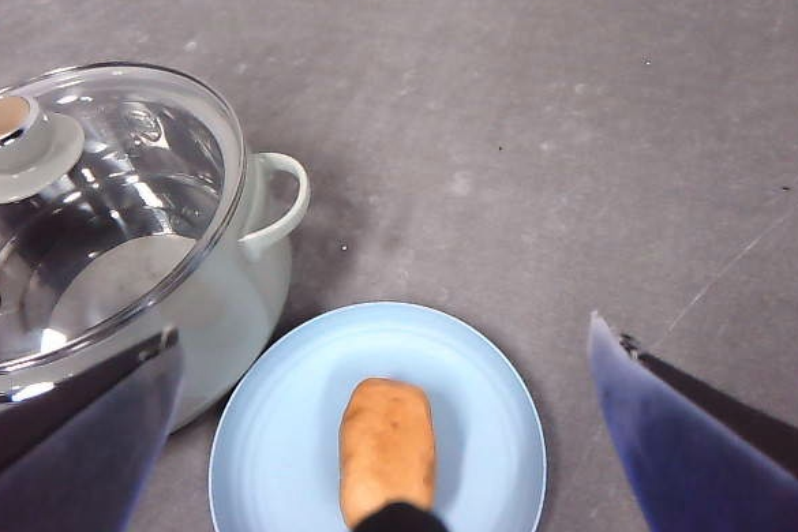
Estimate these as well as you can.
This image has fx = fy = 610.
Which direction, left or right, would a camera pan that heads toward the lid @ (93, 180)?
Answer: left
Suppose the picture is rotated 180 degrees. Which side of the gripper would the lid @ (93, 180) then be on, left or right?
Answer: right
